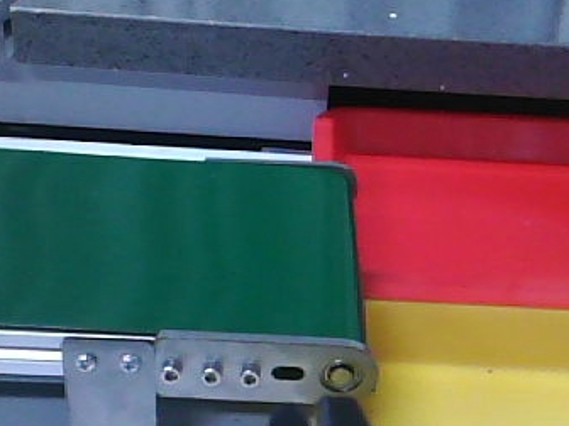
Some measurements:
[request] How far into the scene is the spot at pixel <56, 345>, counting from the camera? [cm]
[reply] approx. 30.4 cm
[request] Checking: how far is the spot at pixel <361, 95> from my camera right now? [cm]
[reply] approx. 60.5 cm
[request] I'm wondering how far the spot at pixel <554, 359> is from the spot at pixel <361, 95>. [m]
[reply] approx. 0.271 m
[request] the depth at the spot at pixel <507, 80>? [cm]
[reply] approx. 57.4 cm
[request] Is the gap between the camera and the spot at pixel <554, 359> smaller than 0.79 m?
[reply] yes
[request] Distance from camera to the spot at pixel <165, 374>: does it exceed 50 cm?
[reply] no
